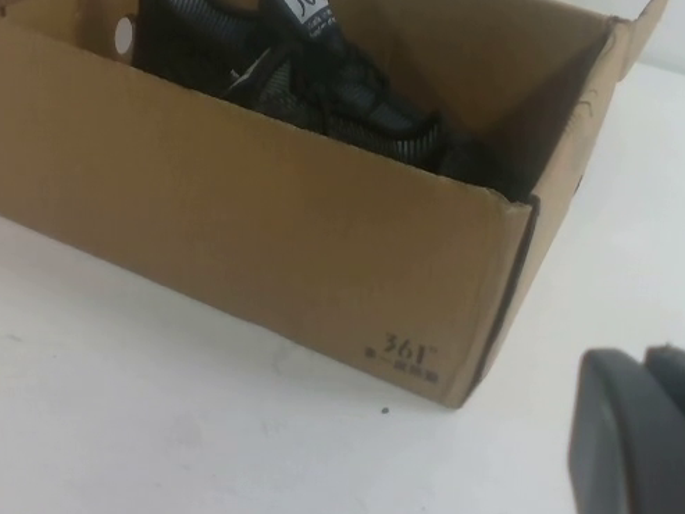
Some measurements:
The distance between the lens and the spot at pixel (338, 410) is 38 centimeters.
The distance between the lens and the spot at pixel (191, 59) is 50 centimeters.
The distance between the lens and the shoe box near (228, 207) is 37 centimeters.
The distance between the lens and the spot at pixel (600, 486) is 11 centimeters.
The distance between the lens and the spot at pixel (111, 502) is 33 centimeters.
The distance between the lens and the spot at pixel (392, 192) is 33 centimeters.
